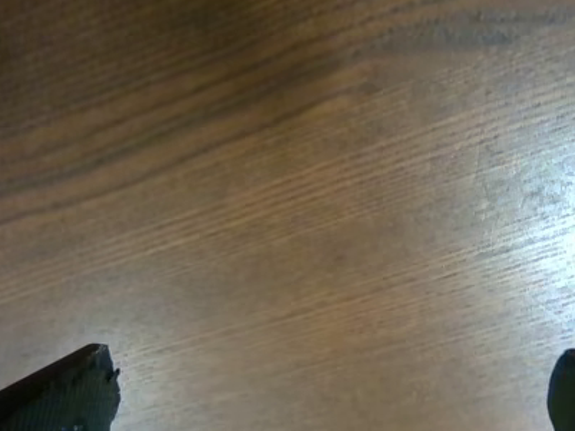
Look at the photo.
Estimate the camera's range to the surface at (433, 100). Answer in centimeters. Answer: ~14.6 cm
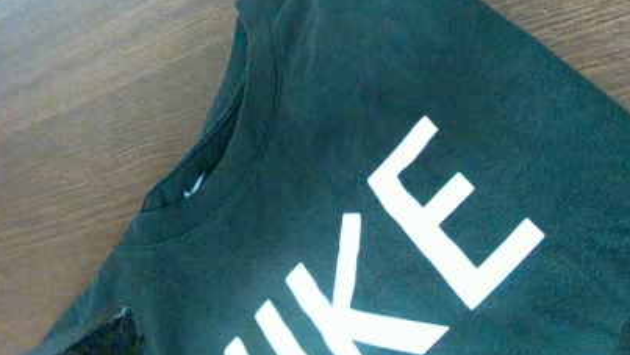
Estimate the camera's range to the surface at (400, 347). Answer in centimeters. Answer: ~25.3 cm
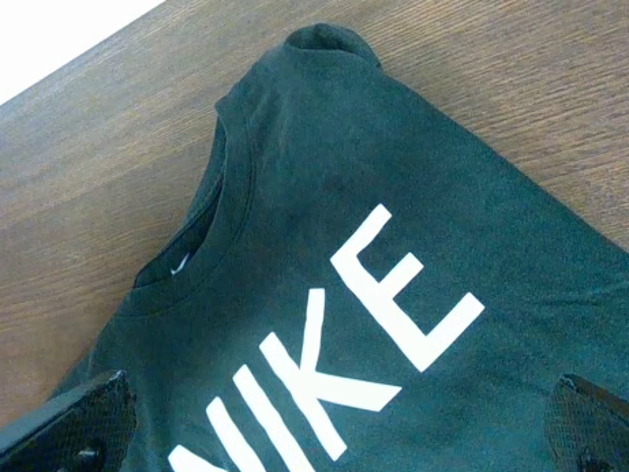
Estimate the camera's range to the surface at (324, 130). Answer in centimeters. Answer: ~28.3 cm
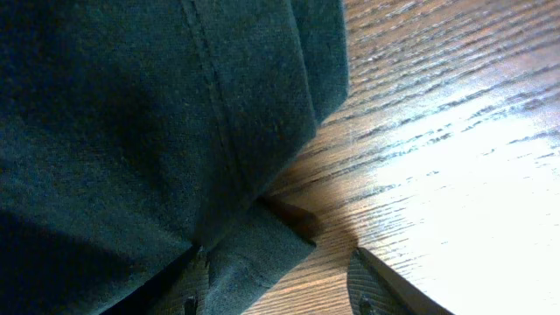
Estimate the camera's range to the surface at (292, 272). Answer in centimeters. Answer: ~10.1 cm
